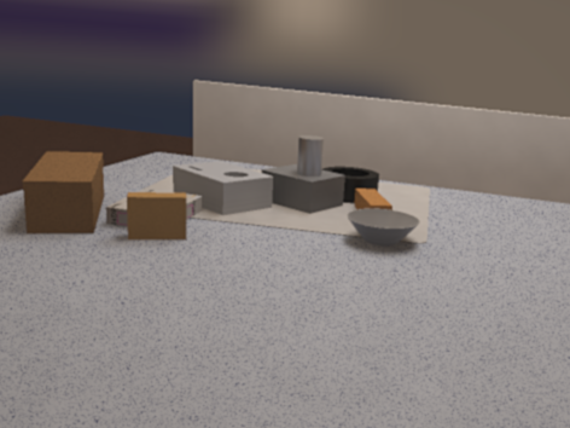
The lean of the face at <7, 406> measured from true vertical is 90°.
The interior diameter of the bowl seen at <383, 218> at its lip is 11.0 cm.
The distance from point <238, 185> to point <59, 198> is 28.3 cm.
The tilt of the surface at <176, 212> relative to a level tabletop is 90°.
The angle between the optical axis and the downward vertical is 75°.
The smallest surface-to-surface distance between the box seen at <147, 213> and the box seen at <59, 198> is 4.8 cm.
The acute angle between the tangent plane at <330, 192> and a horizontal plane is 90°.
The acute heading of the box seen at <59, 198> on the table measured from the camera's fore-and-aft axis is 11°.
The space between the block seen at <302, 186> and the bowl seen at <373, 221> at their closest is 11.9 cm.
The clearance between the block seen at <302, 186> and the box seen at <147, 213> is 23.7 cm.
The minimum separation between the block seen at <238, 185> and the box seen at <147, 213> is 11.7 cm.
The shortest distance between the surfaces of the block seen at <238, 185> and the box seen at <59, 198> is 11.6 cm.
